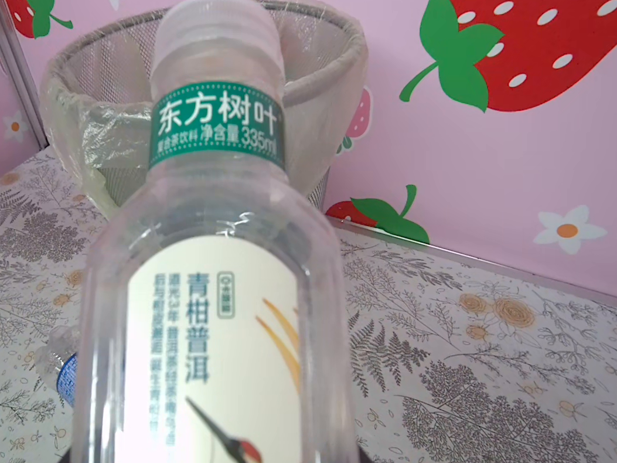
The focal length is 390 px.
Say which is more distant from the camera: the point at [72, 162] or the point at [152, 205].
the point at [72, 162]
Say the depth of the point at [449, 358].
46.5 centimeters
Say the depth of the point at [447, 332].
48.9 centimeters
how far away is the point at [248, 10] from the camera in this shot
10.8 centimeters
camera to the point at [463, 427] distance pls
41.2 centimeters
